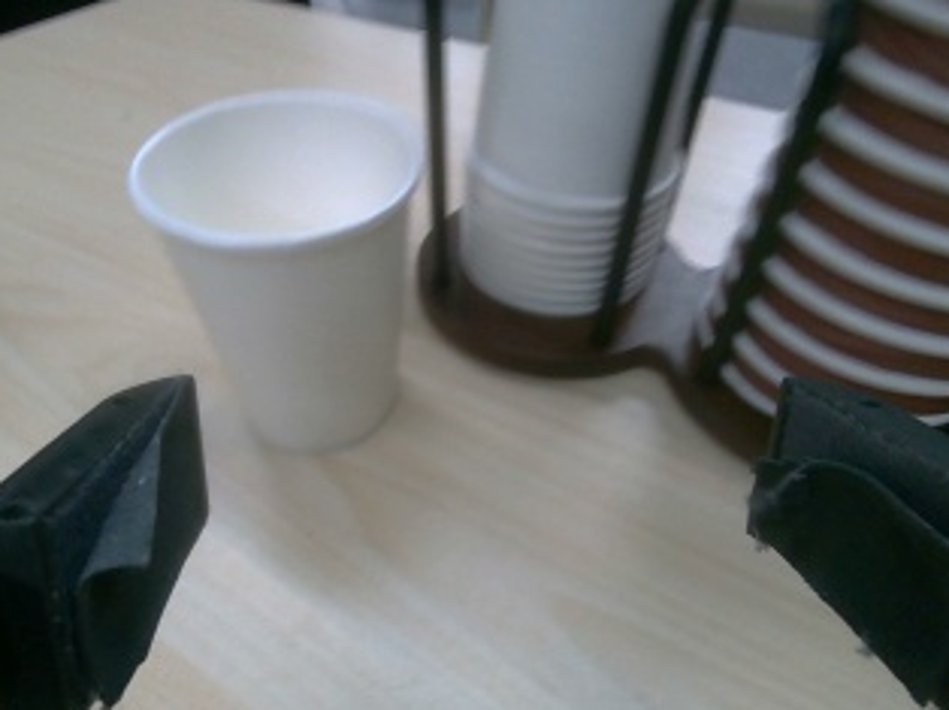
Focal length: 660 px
Prompt: Can you estimate how wide the cup at x=285, y=255 actually is? Measure in centimeters.
Response: 5.9cm.

Prompt: What's your best estimate of how long the cup at x=285, y=255 is? Measure in centimeters.
Response: 10.3cm.

Prompt: Distance of the cup at x=285, y=255 from the lens? Measure in centimeters.
Response: 14.6cm.

